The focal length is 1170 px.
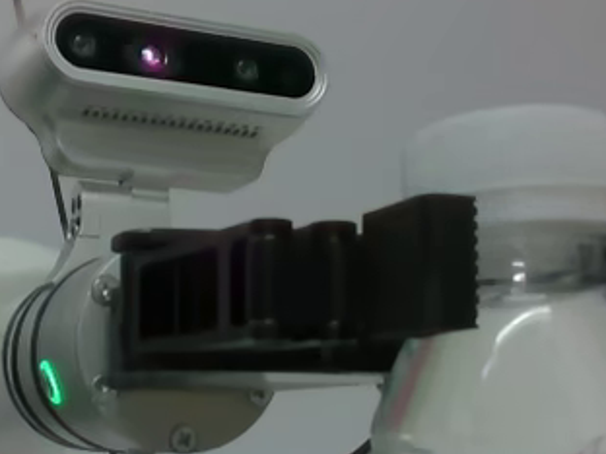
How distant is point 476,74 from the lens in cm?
77.8

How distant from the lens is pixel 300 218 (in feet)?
2.503

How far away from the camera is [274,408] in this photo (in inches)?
30.53

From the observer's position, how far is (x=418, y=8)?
766mm

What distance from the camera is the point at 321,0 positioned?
75.4 cm
